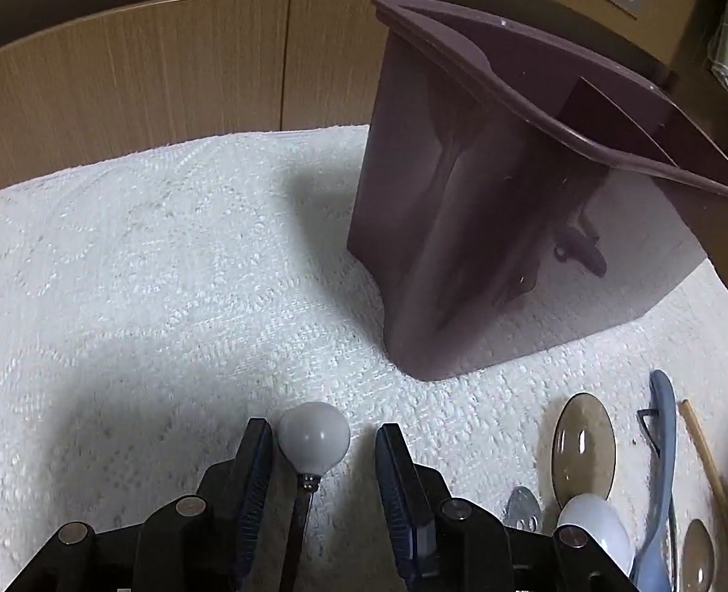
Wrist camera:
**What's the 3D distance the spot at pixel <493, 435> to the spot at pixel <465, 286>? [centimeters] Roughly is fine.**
approx. 7 centimetres

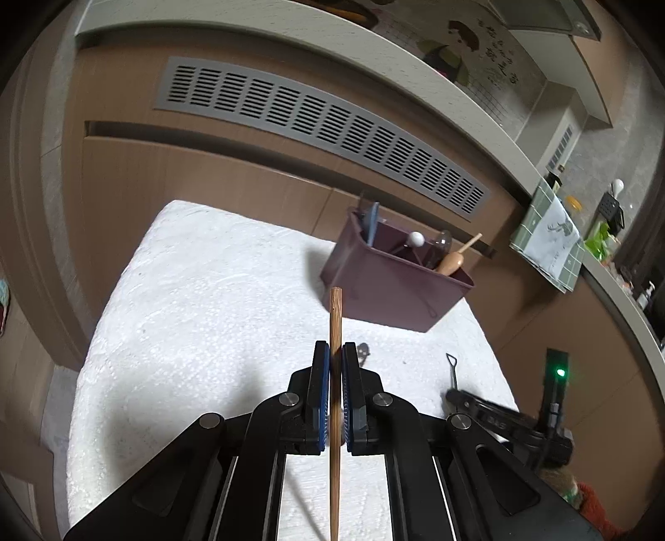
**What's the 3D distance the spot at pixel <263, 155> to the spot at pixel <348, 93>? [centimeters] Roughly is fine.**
approx. 15 centimetres

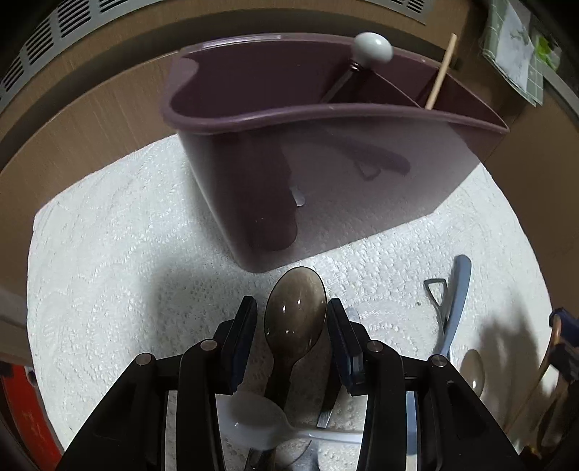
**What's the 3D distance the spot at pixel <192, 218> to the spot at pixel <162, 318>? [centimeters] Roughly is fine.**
approx. 7 centimetres

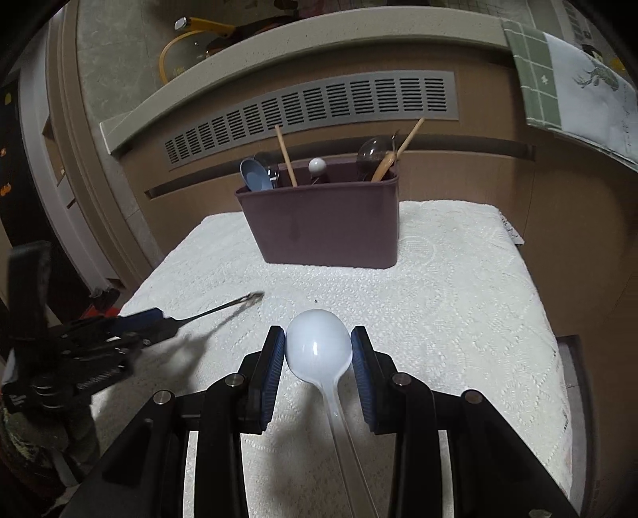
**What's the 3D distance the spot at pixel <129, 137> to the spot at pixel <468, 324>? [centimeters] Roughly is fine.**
approx. 73 centimetres

